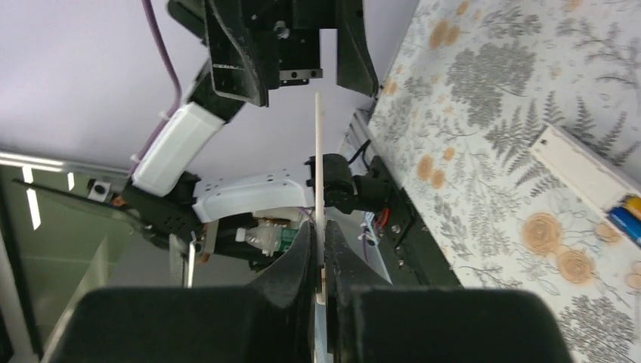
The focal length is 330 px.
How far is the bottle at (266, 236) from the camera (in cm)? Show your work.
True size ≈ 7.7 cm
Edge pixels: (266, 225), (266, 255)
Apparent size = 255 − 225 = 30 px
Distance = focal length × true size / apparent size = 330 × 7.7 / 30 = 84.7 cm
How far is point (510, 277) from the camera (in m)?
0.330
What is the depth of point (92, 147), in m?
0.780
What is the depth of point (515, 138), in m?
0.351
